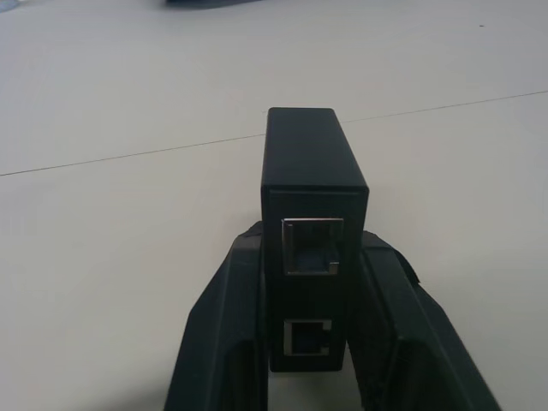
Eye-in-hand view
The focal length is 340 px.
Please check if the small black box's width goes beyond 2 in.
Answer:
Nope.
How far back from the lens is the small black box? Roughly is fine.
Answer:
Roughly 3 in.
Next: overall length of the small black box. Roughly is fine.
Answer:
Roughly 3 in.
